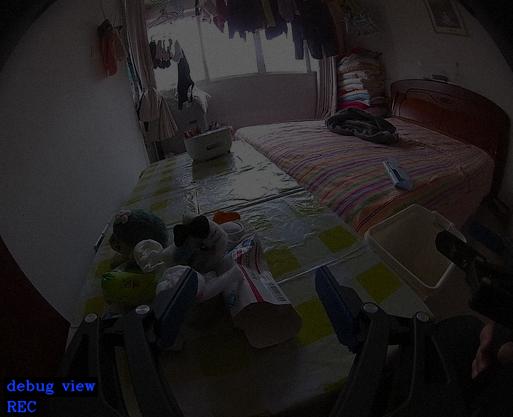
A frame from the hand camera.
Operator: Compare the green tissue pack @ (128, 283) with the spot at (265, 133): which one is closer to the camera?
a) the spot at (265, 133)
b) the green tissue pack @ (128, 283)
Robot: b)
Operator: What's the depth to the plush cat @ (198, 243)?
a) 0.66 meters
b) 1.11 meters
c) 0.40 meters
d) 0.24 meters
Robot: d)
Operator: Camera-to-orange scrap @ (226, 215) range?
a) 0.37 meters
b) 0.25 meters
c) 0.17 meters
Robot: a)
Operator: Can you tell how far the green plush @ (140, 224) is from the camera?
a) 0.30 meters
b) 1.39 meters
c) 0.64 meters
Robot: a)
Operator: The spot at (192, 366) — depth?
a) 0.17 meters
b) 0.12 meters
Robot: a)
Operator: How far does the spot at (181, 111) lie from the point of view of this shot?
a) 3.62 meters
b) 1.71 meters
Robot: b)
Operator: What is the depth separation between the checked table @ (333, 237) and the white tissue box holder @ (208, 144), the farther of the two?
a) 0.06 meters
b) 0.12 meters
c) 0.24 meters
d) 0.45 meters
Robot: d)
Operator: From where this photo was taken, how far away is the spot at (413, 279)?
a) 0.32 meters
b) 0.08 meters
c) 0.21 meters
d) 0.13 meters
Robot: c)
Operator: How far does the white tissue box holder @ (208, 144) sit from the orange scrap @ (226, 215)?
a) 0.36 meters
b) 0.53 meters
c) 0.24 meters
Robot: b)
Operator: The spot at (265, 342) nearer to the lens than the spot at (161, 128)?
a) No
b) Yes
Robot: b)
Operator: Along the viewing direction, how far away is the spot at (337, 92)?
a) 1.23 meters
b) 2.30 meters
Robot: b)
